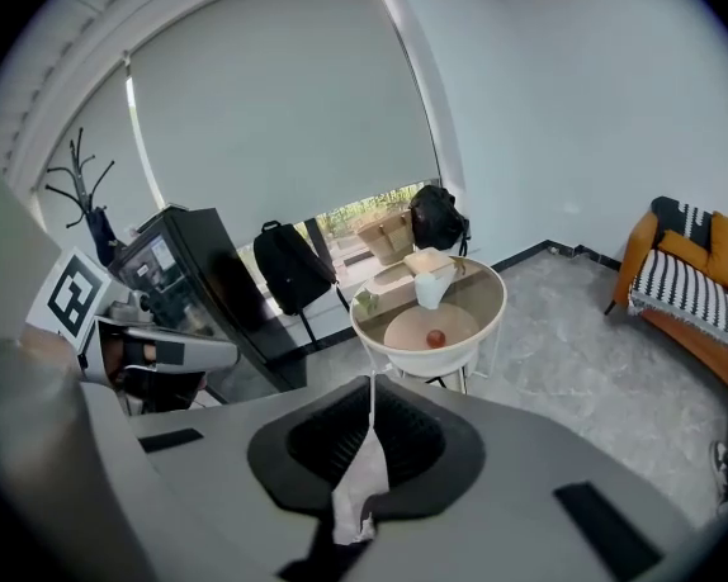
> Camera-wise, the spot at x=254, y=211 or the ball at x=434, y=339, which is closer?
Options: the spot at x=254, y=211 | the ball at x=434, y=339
the ball at x=434, y=339
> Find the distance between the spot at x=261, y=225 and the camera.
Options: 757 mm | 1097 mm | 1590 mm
1097 mm
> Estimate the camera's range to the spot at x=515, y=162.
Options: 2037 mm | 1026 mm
1026 mm
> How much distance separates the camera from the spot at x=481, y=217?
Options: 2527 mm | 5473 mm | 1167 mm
1167 mm
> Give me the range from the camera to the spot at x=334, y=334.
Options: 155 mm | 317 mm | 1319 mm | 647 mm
1319 mm
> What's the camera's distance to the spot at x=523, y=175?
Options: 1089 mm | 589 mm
1089 mm
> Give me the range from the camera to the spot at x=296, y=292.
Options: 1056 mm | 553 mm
1056 mm
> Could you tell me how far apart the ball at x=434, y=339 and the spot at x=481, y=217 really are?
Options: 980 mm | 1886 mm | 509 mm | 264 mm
980 mm
